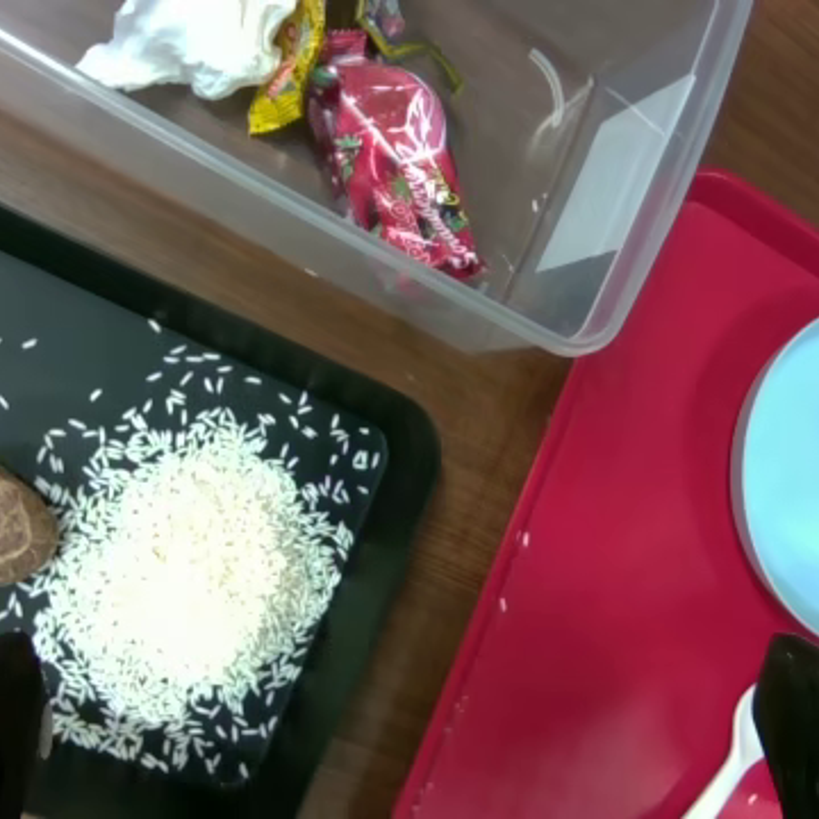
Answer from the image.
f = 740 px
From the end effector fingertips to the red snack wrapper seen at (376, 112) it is 26 centimetres.
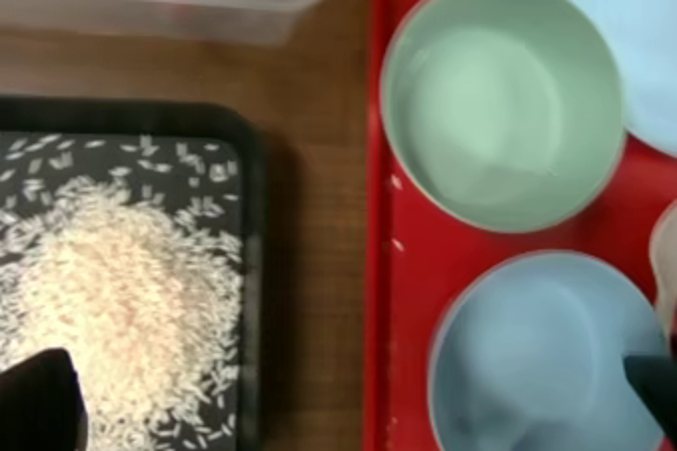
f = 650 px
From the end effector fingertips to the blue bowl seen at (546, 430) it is 27 centimetres.
